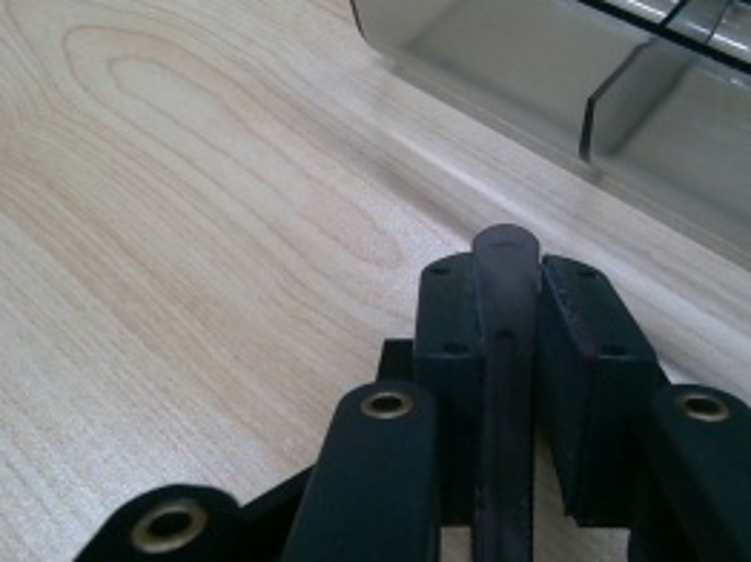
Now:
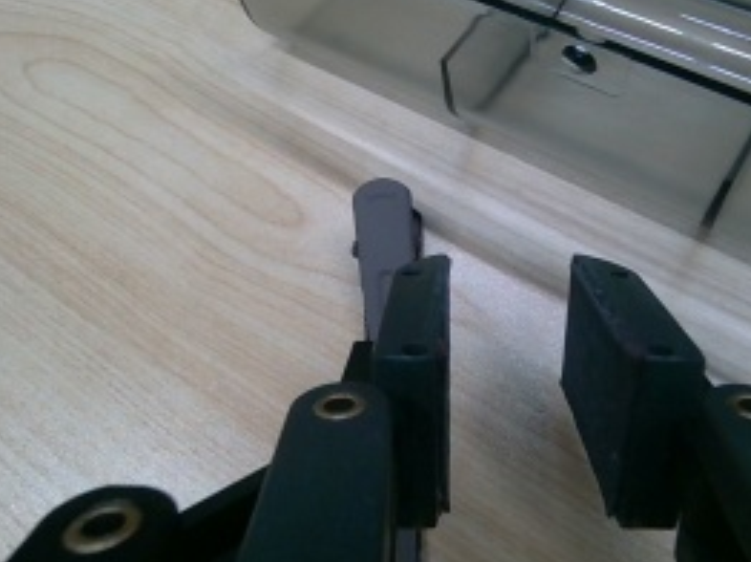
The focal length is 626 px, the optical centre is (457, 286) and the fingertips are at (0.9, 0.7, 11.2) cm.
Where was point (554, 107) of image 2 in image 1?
[689, 160]
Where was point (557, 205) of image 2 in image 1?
[693, 273]
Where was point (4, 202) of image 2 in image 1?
[73, 206]
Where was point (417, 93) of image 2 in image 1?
[536, 129]
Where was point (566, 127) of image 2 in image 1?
[704, 184]
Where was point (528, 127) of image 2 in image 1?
[665, 181]
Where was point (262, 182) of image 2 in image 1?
[356, 212]
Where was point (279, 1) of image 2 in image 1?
[393, 14]
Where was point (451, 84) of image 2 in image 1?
[593, 123]
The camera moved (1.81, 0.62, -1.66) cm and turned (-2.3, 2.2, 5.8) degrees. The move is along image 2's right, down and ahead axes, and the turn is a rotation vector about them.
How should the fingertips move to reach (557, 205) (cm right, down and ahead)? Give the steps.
In image 1: (693, 273)
Lens distortion: small
Corrected for the turn = (693, 273) rotated by (2.3, -2.2, -5.8) degrees = (663, 226)
Disparity in x = 663 - 557 = 106 px
Pixels from centre = 663 - 457 = 206 px
Depth = (focal length × move right - pixels from centre × move ahead) / disparity = (626 × 1.81 - 206 × (-1.66)) / 106 = (1133.06 - (-341.96)) / 106 = 1475.02 / 106 = 13.9 cm
Right of the camera = (x - centre x) × depth / focal length = (557 - 457) × 13.9 / 626 = 2.2 cm
Down from the camera = (y - centre y) × depth / focal length = (205 - 286) × 13.9 / 626 = -1.8 cm
Offset = (right, down, depth) - fingertips = (2.2, -1.8, 13.9) - (0.9, 0.7, 11.2) = (1.3, -2.5, 2.7) cm
Would the fingertips close on that exact spot? no
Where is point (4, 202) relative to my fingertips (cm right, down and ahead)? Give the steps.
In image 1: (73, 206)
Lens distortion: small, but there's too little parallax to triangulate reliably
Estimated depth ≈ 15.3 cm
Right of the camera = (x - centre x) × depth / focal length = (4 - 457) × 15.3 / 626 = -11.1 cm
Down from the camera = (y - centre y) × depth / focal length = (202 - 286) × 15.3 / 626 = -2.1 cm
Offset = (right, down, depth) - fingertips = (-11.1, -2.1, 15.3) - (0.9, 0.7, 11.2) = (-12.0, -2.8, 4.1) cm
Would the fingertips close on that exact spot? no
